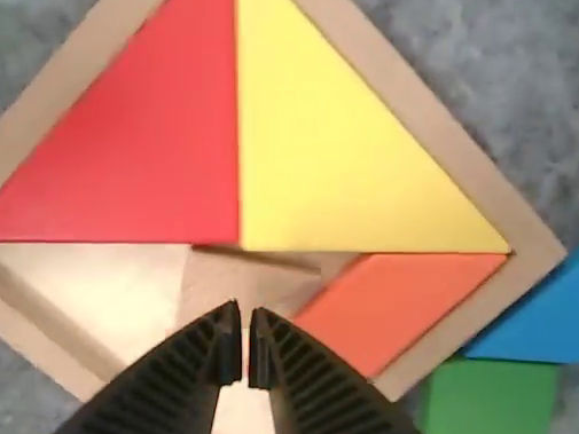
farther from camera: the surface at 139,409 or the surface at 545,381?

the surface at 545,381

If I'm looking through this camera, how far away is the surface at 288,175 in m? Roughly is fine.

0.12m

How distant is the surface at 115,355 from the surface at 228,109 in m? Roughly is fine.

0.07m

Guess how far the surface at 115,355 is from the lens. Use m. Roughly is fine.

0.14m

